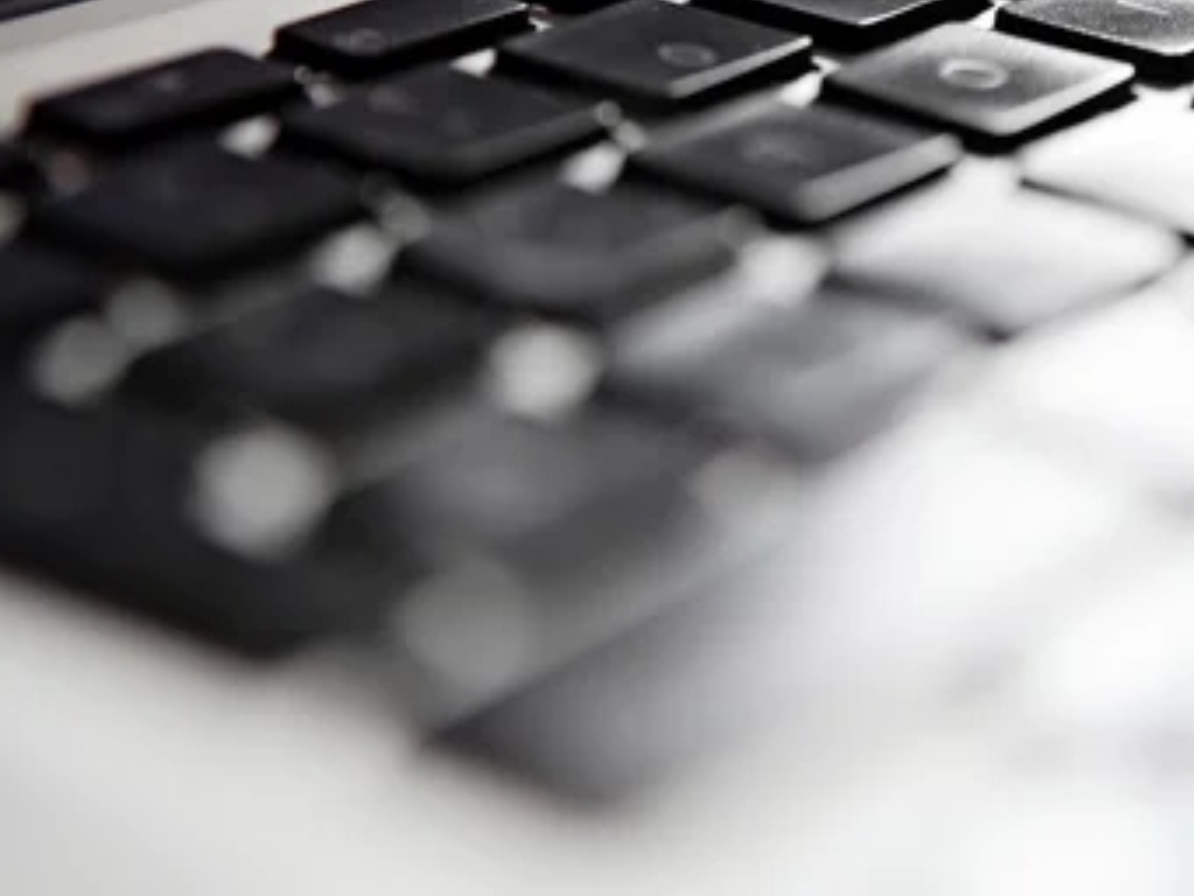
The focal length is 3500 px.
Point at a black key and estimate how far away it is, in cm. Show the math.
Pixel: (786, 365)
Edge pixels: (611, 369), (968, 351)
Size in pixels = √((968 − 611)² + (369 − 351)²) = 357 px
Physical size ≈ 1.5 cm
Distance = focal length × physical size ÷ size in pixels = 3500 × 1.5 ÷ 357 = 14.7 cm
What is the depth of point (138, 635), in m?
0.14
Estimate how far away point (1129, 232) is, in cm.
16.5
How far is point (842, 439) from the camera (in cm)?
14.5
